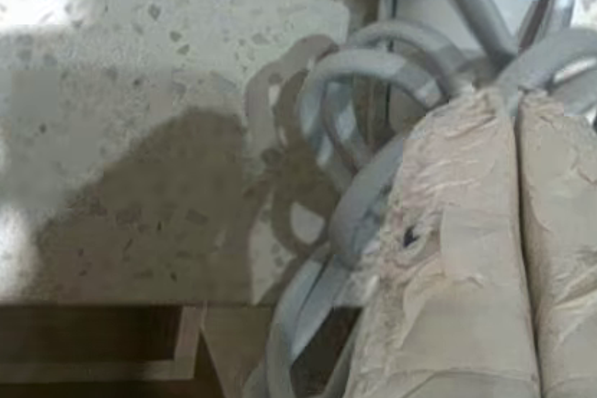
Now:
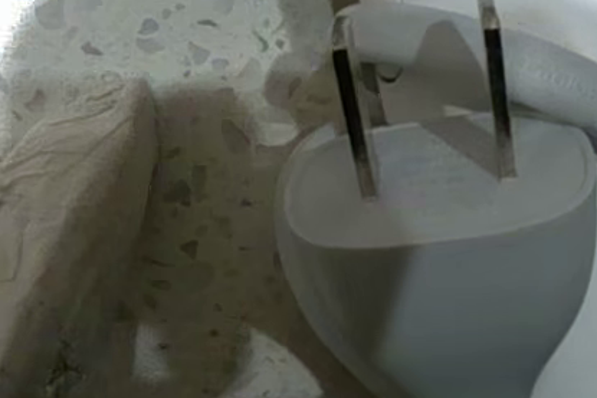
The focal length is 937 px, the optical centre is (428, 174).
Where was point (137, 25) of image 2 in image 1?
out of view
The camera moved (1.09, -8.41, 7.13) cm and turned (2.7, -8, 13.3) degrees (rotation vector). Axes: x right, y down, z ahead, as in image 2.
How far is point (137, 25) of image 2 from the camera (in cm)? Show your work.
In image 1: out of view, so can't triangulate
Depth by eye ≈ 12.3 cm
